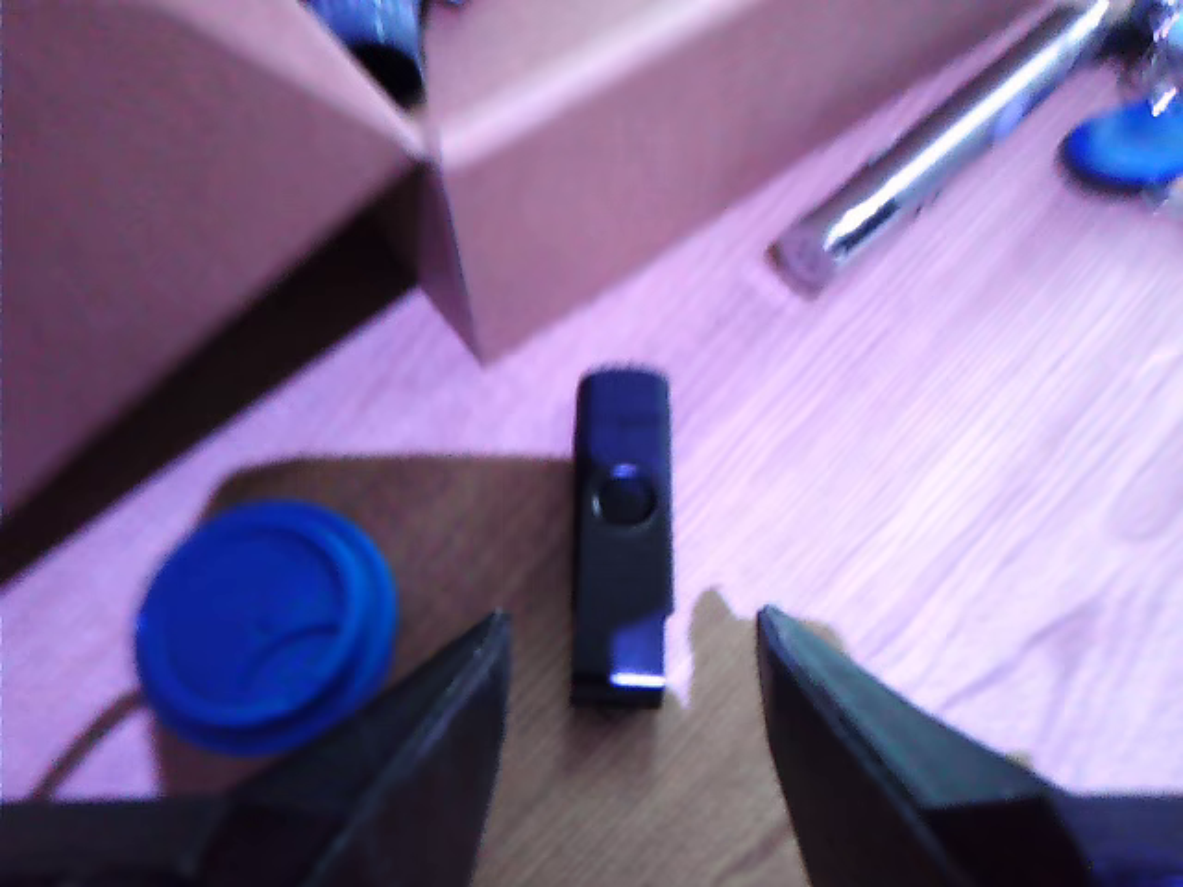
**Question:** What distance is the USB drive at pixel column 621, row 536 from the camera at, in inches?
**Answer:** About 6.3 in

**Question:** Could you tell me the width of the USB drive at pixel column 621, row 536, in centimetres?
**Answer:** About 1.9 cm

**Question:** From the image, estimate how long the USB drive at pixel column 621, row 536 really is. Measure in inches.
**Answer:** About 2.7 in

